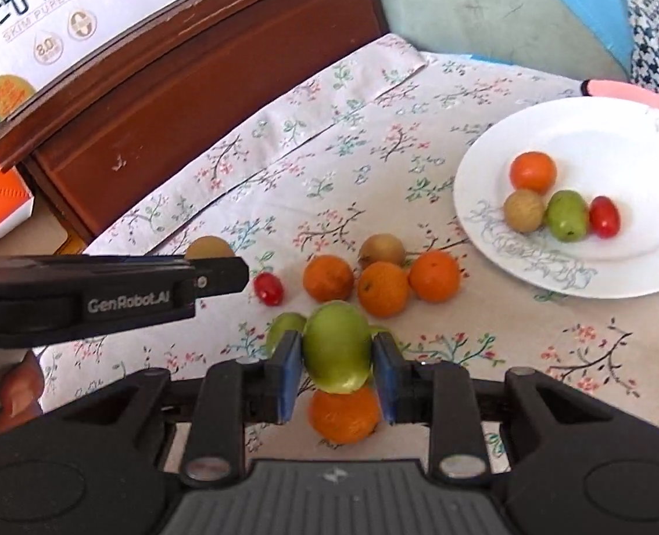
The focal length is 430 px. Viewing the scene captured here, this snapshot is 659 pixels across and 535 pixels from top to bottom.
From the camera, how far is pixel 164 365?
29.6cm

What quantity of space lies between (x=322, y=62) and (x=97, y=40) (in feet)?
0.873

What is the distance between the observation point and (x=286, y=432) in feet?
0.760

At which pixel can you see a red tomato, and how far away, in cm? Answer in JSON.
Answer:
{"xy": [268, 286], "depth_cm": 29.4}

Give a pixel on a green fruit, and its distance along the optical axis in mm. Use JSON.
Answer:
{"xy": [338, 346], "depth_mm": 137}

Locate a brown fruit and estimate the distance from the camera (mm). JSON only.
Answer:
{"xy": [383, 249], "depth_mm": 268}

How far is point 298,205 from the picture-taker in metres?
0.363

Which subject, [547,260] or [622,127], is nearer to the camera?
[547,260]

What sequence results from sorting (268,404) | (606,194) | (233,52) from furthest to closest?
1. (233,52)
2. (606,194)
3. (268,404)

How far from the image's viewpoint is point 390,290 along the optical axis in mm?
246

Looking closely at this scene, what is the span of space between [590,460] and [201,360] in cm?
27.0

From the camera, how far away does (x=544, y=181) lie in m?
0.259

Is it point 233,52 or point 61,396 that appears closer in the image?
point 61,396

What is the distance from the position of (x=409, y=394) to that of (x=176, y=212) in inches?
14.05

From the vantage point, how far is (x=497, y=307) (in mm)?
236

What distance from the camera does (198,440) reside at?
6.5cm

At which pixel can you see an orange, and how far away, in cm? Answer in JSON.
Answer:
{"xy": [344, 414], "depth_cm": 20.1}

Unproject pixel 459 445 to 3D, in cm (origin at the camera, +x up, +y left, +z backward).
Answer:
(-2.9, -2.1, -6.4)

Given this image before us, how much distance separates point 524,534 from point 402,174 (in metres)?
0.328

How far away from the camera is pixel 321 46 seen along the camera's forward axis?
0.473m

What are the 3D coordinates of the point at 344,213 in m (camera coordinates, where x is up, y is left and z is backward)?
(0.042, -0.012, -0.336)
